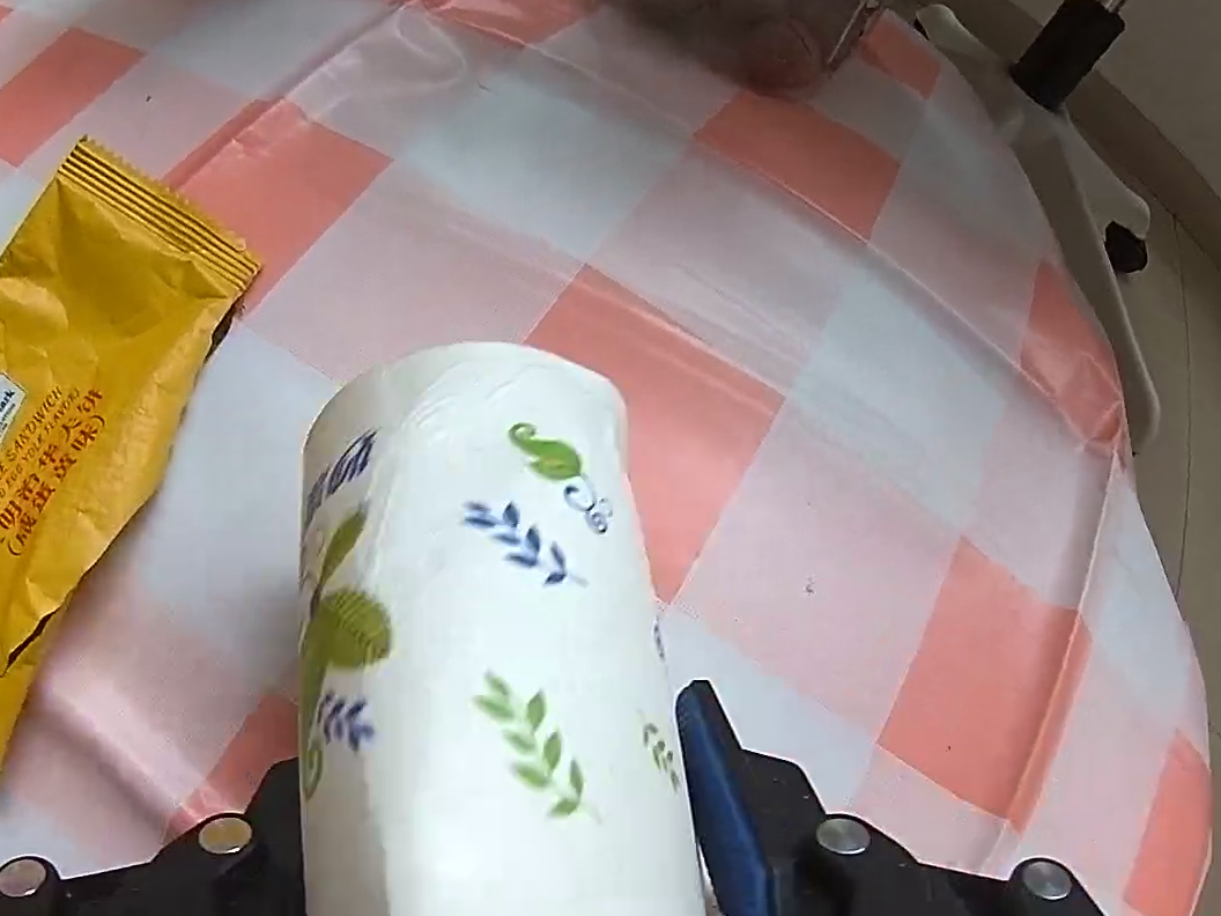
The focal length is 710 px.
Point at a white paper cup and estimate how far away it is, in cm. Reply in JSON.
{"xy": [496, 821], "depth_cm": 6.6}
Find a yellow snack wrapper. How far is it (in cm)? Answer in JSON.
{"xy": [28, 441], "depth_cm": 12.6}
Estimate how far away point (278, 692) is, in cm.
12.7
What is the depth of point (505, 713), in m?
0.072
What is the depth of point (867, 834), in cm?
7.4
